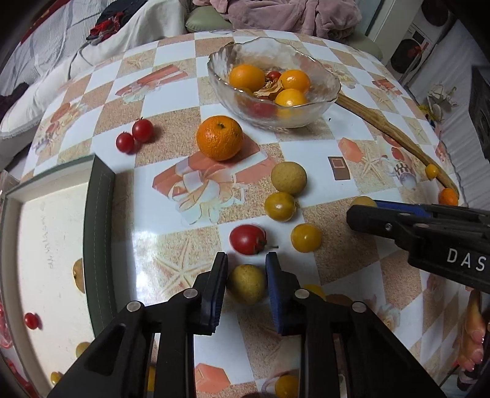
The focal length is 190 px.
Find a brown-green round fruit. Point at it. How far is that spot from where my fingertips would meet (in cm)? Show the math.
Where the fingertips would meet: pixel (246, 258), depth ≈ 13.1 cm
Brown-green round fruit: pixel (288, 176), depth ≈ 12.9 cm
Ahead = object depth - fingertip depth = 12.9 - 13.1 = -0.2 cm
Right of the fingertips ≈ 2.9 cm
Down from the fingertips ≈ -5.8 cm
Straight-line distance = √(ahead² + right² + down²) = √((-0.2)² + 2.9² + (-5.8)²) = 6.5 cm
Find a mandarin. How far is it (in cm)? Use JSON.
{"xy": [218, 136], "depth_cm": 12.8}
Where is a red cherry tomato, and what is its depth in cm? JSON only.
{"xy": [141, 130], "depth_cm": 14.0}
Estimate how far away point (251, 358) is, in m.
0.107
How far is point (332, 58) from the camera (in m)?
0.242
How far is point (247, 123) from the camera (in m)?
0.168
